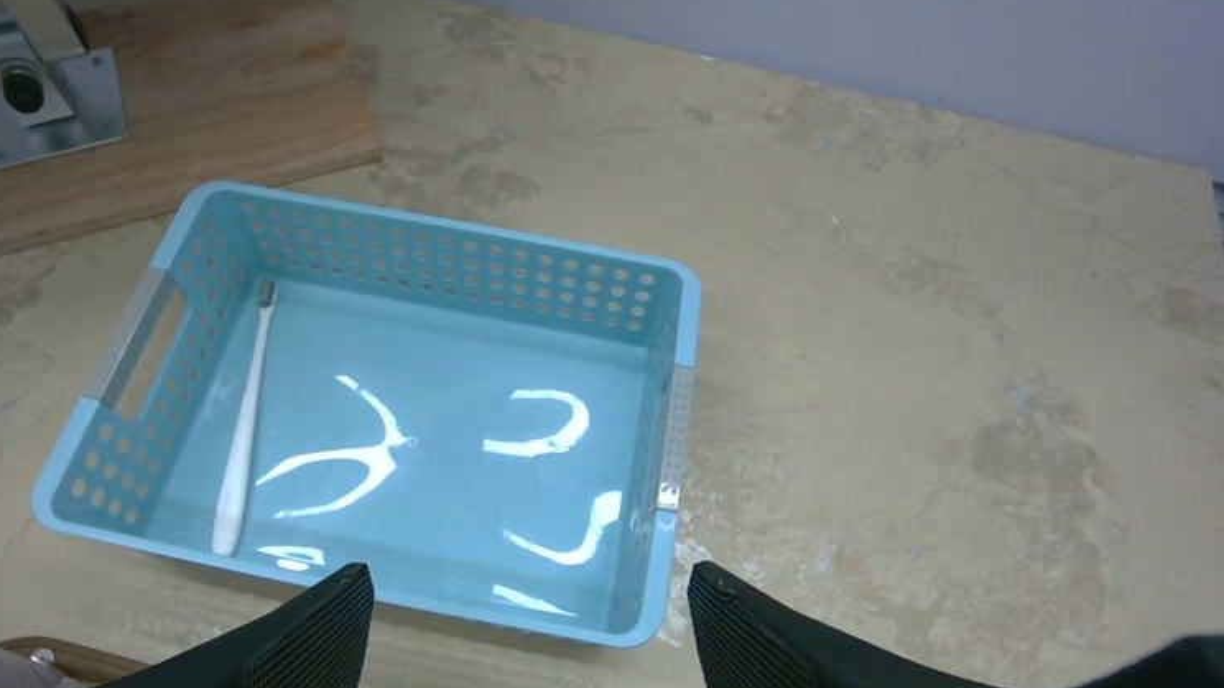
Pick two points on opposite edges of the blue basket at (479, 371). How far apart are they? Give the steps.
Physical span ≈ 29.4 cm
Opposite edges: (109, 352), (683, 461)
Span in the image = √((683 - 109)² + (461 - 352)²) = 584 px
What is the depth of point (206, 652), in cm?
9.2
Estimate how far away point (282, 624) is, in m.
0.101
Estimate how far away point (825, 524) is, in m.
0.422
